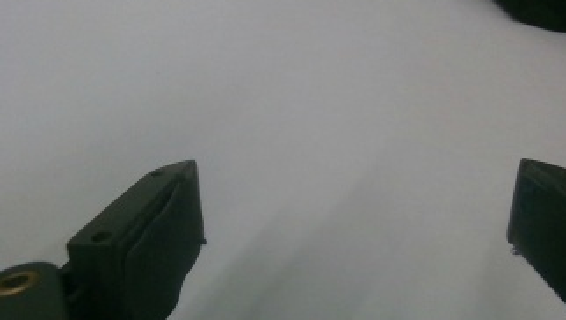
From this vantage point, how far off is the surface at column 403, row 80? Looks like 19.3 cm.
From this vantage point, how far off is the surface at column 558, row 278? Looks like 7.5 cm.
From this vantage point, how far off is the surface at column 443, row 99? Looks like 18.8 cm.
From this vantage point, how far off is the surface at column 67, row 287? Looks like 6.7 cm.
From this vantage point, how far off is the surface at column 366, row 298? Looks like 13.0 cm.
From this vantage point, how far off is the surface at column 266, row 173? Looks like 15.6 cm.
